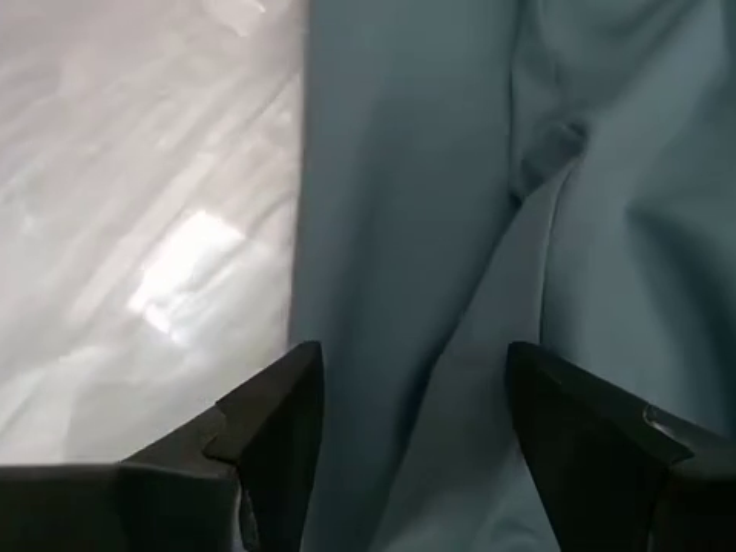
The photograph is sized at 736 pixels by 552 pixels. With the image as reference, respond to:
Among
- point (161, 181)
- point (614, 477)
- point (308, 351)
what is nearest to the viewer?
point (614, 477)

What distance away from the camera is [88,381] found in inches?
5.03

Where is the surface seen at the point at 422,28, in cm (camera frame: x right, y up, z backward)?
(1.6, 7.5, -15.0)

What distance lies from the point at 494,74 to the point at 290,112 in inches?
2.52

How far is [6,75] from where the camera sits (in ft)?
0.438

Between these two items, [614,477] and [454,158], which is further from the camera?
[454,158]

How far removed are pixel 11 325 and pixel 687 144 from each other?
198mm

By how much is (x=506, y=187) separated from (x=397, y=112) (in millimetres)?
39

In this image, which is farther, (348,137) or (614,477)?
(348,137)

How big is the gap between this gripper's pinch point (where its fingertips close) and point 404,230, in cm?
4.6

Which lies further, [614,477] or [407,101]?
[407,101]

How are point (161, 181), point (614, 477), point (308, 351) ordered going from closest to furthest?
point (614, 477)
point (308, 351)
point (161, 181)

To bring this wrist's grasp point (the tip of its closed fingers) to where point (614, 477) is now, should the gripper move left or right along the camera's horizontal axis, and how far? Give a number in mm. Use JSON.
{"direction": "right", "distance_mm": 23}

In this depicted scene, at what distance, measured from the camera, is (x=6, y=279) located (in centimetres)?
12.7

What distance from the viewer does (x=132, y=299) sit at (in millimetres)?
133

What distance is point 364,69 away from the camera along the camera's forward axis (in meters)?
0.146

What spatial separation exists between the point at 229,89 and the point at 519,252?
96 millimetres

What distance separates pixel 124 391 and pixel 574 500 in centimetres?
10.9

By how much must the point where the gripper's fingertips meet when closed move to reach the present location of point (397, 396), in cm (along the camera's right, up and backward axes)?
(-0.2, -1.2, -2.3)

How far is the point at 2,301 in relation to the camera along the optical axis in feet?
0.413

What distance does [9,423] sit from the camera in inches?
4.82

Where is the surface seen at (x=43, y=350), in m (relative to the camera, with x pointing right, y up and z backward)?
(-0.083, -0.019, -0.126)

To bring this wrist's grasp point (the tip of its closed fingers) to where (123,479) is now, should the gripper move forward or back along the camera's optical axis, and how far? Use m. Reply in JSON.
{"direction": "back", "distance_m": 0.074}

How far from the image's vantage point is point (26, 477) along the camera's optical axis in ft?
0.115

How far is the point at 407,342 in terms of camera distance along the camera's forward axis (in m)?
0.135

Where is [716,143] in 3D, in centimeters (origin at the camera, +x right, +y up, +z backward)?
(10.9, 4.1, -15.3)

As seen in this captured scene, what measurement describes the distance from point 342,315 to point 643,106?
0.106 meters
